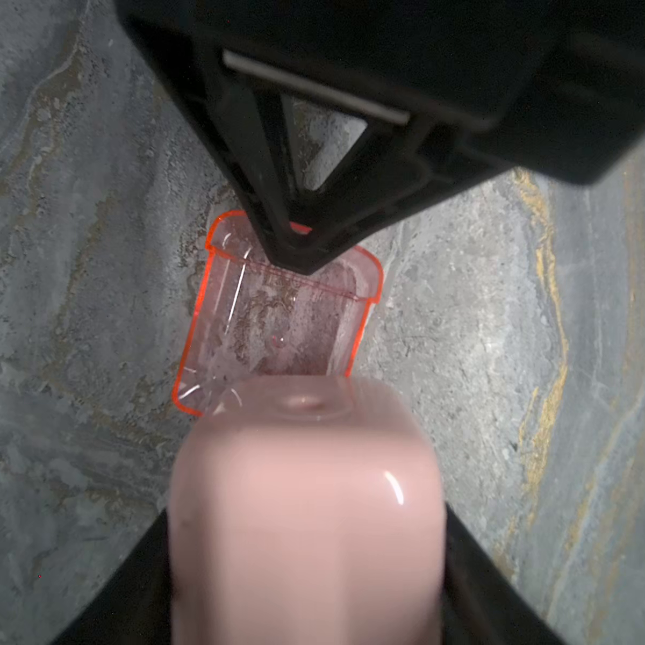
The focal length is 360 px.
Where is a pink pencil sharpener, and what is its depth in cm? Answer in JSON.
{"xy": [304, 503], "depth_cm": 6.6}
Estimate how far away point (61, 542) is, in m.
0.146
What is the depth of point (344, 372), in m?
0.139
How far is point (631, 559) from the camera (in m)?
0.137
